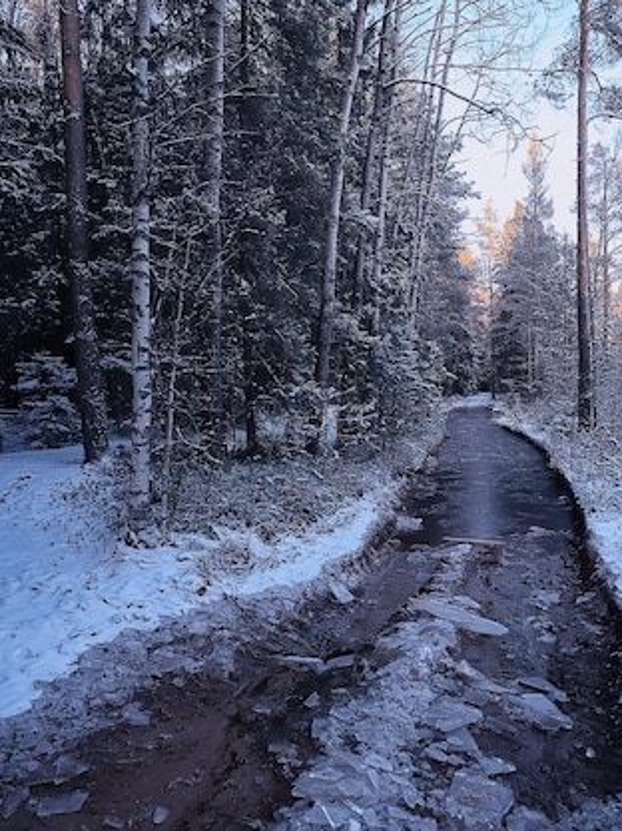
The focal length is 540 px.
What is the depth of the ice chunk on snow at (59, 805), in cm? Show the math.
Edges: (37, 807), (88, 797)
True span ≈ 31.2 cm
Span in the image = √((88 − 37)² + (807 − 797)²) = 52 px
Depth = focal length × true span / span in the image = 540 × 31.2 / 52 = 324.0 cm
